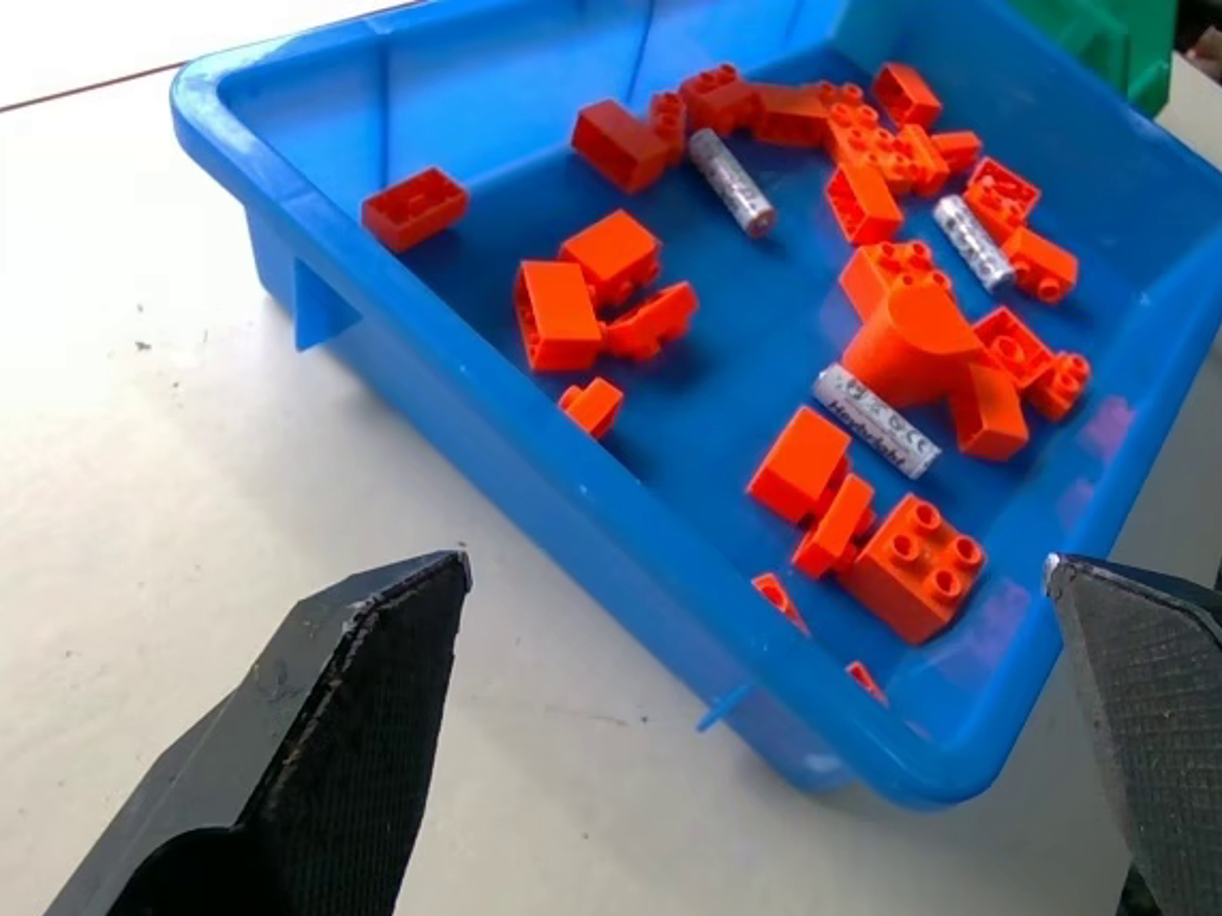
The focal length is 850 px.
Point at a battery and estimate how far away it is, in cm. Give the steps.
Location: (837, 390)
Opposite edges: (819, 375), (929, 467)
Size in pixels = sqrt((929 - 819)^2 + (467 - 375)^2) = 143 px
Actual size ≈ 4.4 cm
Depth = focal length * actual size / size in pixels = 850 * 4.4 / 143 = 26.2 cm
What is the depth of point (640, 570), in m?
0.16
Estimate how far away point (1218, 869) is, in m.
0.07
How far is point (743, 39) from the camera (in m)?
0.34
